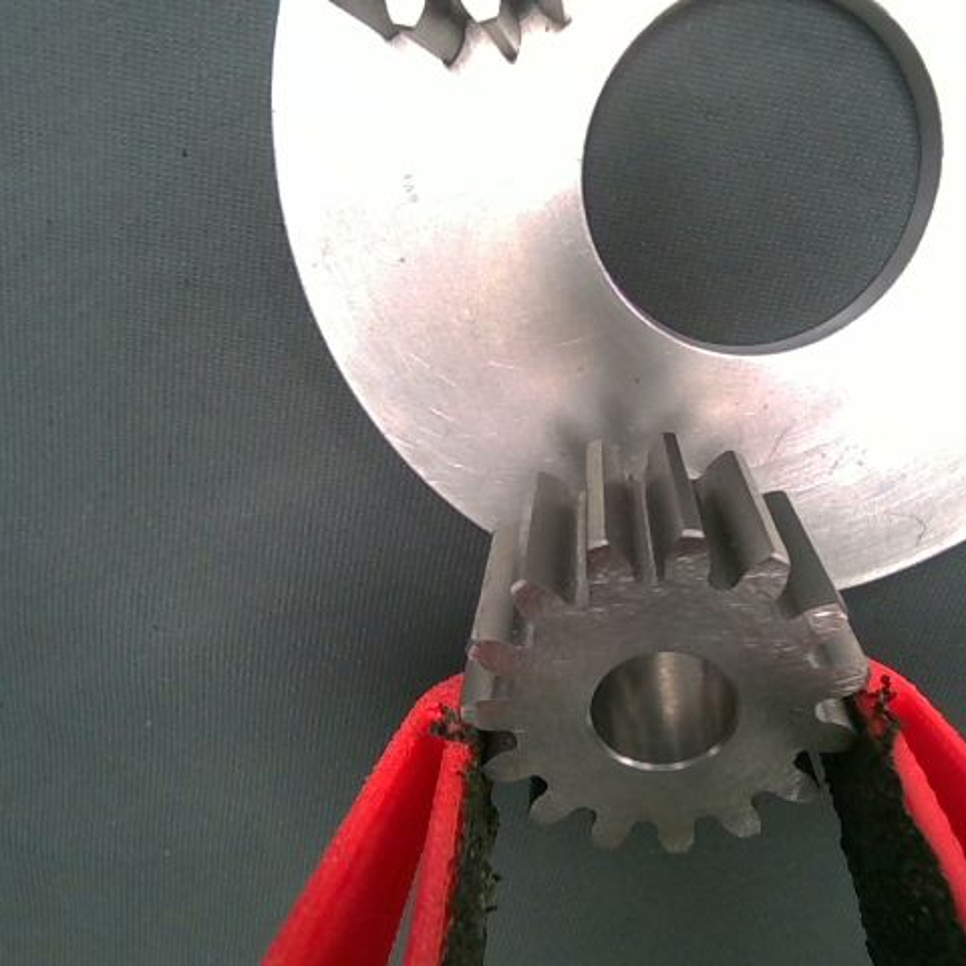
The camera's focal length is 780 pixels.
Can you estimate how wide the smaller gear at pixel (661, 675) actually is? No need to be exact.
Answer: around 4 cm
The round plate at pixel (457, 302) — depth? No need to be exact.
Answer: around 11 cm
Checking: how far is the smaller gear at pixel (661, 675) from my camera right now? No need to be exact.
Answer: around 9 cm
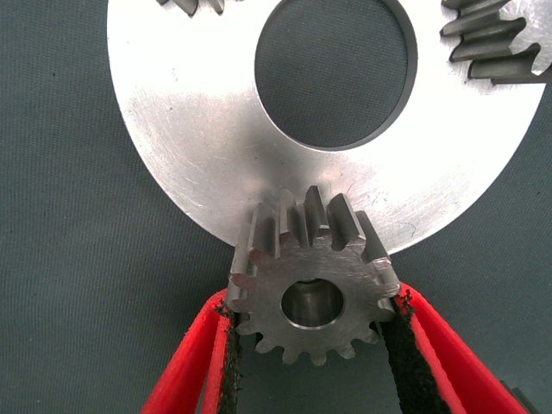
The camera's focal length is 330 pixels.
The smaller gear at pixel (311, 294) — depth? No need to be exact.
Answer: around 9 cm
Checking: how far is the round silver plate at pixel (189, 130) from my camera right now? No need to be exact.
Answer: around 10 cm
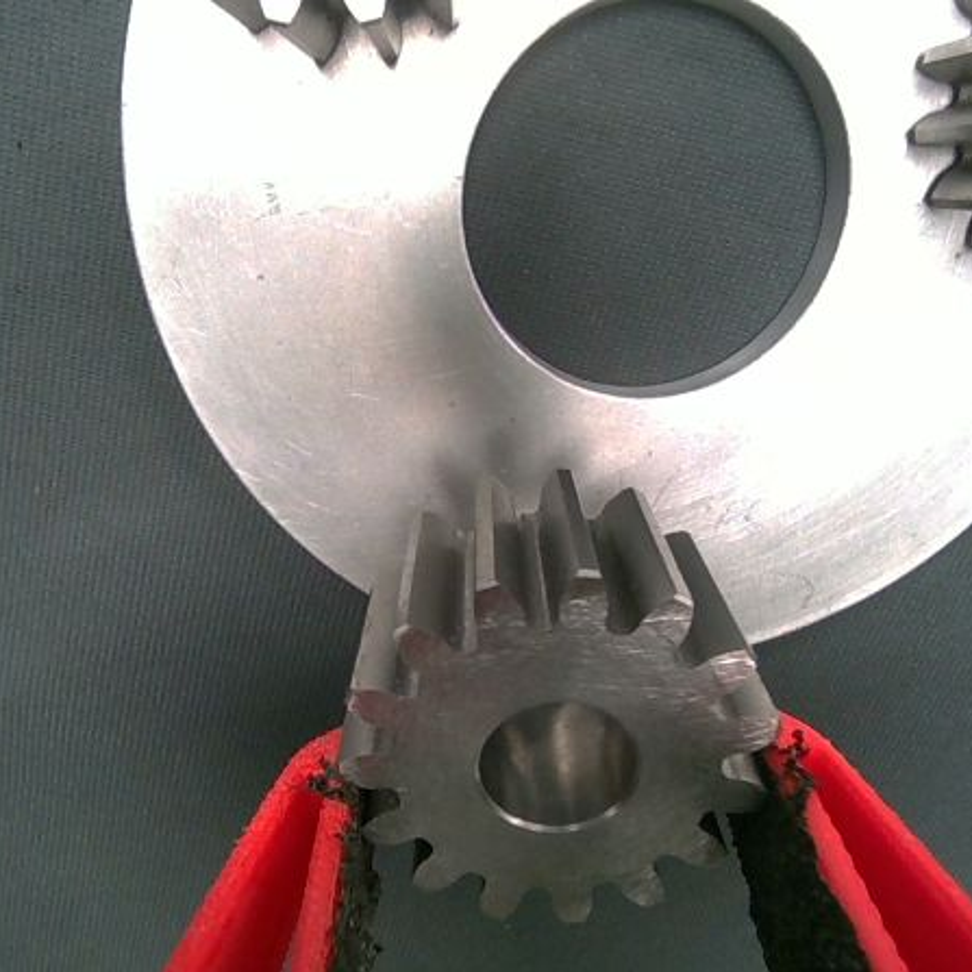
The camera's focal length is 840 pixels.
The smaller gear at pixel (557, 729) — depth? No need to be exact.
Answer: around 8 cm
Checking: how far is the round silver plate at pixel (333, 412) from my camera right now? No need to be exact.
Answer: around 12 cm
